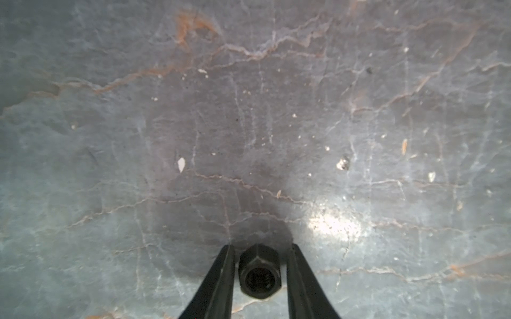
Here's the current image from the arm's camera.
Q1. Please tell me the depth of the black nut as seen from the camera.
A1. Estimated at 0.088m.

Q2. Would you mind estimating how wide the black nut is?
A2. 0.021m or so.

